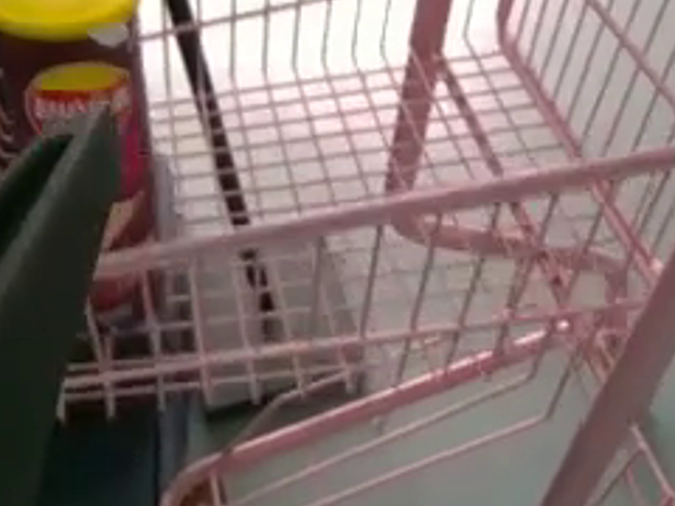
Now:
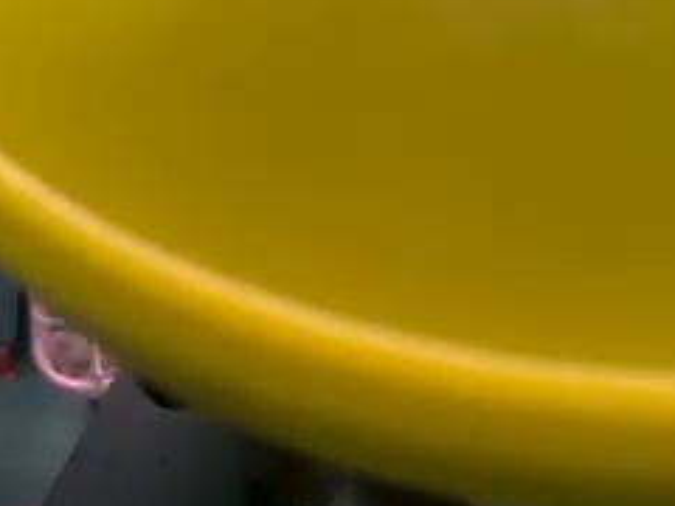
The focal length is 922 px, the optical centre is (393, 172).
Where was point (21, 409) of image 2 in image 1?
out of view
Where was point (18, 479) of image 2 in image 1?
out of view
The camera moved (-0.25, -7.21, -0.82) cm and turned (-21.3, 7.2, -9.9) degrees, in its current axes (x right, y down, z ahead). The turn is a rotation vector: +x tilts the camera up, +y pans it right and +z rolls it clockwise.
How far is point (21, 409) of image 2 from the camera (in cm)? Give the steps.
In image 1: out of view, so can't triangulate
Depth by eye ≈ 103.1 cm
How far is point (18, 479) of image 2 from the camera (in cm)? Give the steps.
In image 1: out of view, so can't triangulate
Depth by eye ≈ 101.5 cm
